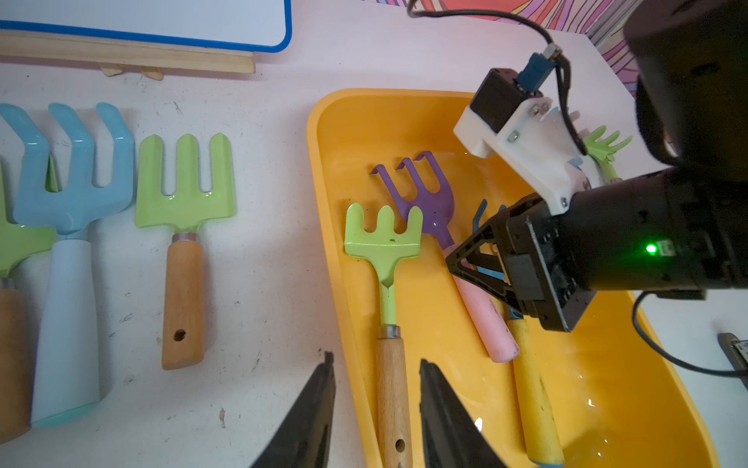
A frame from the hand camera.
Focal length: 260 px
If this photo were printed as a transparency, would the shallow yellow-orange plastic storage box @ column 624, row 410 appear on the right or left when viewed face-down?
Left
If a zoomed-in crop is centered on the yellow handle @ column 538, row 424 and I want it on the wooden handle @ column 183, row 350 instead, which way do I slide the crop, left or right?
Left
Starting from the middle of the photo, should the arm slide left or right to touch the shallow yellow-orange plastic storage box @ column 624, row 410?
Right
